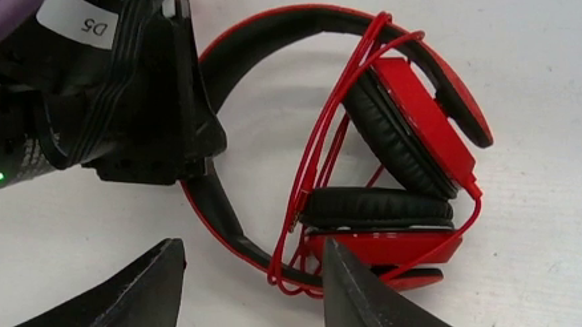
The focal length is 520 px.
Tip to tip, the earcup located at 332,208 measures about 75 mm.
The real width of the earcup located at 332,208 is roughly 20 mm.
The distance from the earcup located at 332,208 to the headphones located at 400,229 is 36 mm.
